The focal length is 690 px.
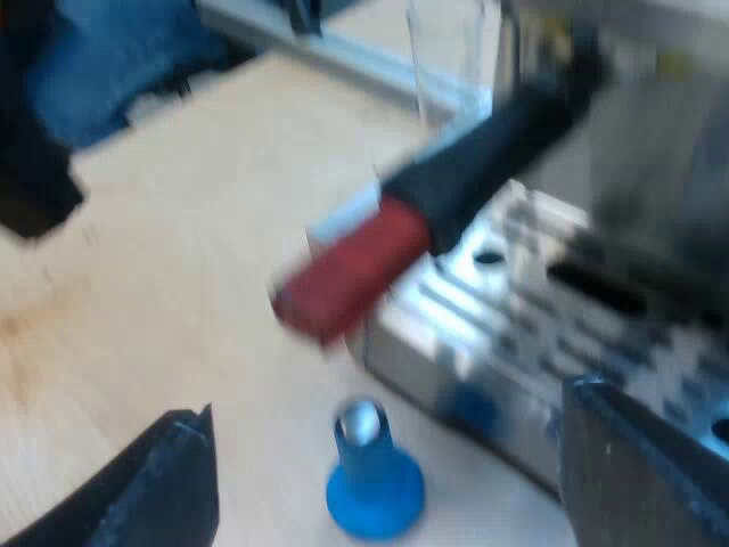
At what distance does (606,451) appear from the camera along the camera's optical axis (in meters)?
0.097

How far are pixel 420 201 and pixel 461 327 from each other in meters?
0.161

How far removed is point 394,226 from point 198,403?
0.254 metres

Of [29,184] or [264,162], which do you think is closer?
[29,184]

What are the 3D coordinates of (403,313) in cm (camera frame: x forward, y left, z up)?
(37.3, -1.6, -1.5)

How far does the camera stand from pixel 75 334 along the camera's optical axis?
0.470 metres

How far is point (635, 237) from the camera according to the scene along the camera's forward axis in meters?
0.385

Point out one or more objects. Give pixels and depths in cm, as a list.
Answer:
- drip tray (535, 308): 36.4 cm
- espresso machine (638, 170): 36.0 cm
- bench (172, 285): 49.2 cm
- blue tamper (374, 479): 32.6 cm
- handle (490, 147): 22.9 cm

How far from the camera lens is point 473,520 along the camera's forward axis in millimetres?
348

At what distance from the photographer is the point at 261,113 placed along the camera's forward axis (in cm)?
63.7

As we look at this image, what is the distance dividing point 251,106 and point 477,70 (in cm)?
24.6

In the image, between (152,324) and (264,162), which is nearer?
(152,324)

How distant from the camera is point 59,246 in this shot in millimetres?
536

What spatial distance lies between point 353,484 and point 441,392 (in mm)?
67

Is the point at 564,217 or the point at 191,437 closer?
the point at 191,437

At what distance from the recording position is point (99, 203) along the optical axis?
57.0cm

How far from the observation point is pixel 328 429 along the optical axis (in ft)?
1.295

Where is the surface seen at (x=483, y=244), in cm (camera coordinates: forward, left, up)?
(40.0, -6.3, 2.4)
